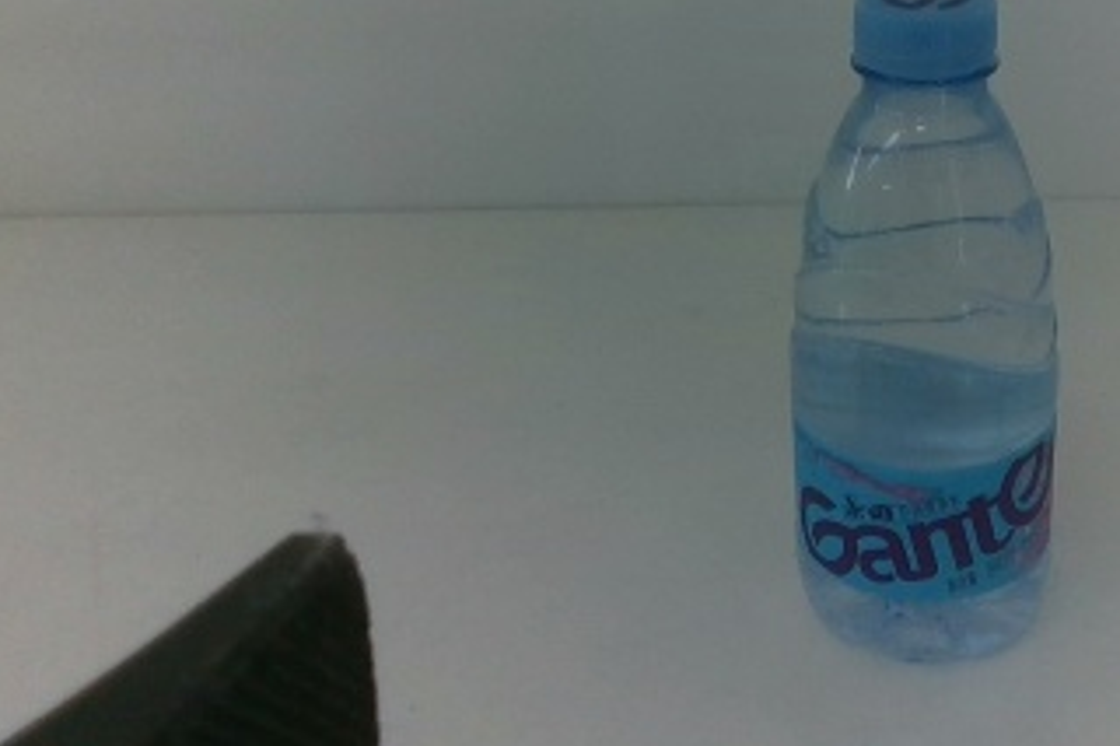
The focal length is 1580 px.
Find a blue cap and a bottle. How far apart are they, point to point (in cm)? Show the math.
Blue cap: at (922, 19), depth: about 33.7 cm
Bottle: at (922, 285), depth: about 35.4 cm
Offset in the image plane: about 5.7 cm
Depth offset = 35.4 - 33.7 = 1.7 cm
Total distance = sqrt(offset in the image plane^2 + depth offset^2) = sqrt(5.7^2 + 1.7^2) = 5.9 cm
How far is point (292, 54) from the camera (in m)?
0.637
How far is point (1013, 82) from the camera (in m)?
0.636
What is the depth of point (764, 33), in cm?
62.9
